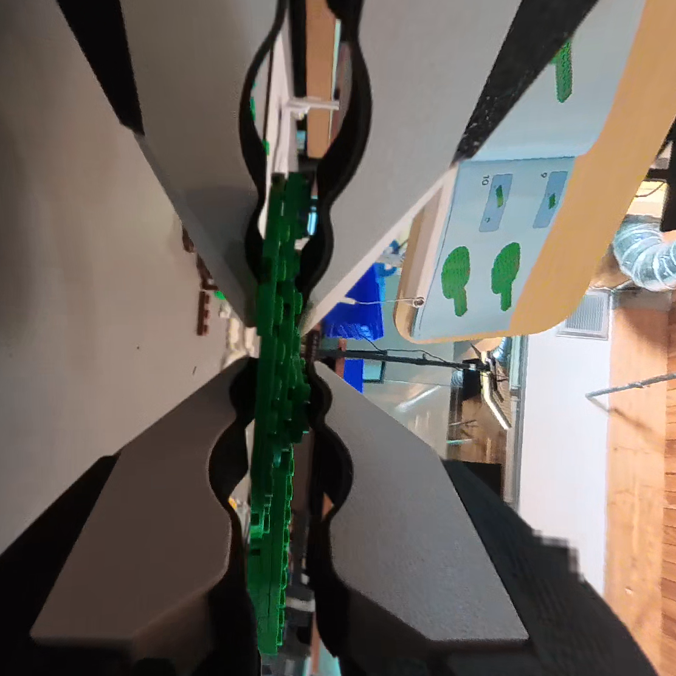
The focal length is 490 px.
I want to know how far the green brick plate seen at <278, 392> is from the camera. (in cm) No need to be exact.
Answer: 11 cm
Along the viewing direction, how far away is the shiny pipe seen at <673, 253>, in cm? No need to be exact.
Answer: 306 cm
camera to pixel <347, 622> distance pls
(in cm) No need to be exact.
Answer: 7 cm
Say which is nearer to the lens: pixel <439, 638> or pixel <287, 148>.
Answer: Pixel <439, 638>
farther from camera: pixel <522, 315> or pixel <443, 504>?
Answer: Pixel <522, 315>
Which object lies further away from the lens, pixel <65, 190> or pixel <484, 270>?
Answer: Pixel <484, 270>
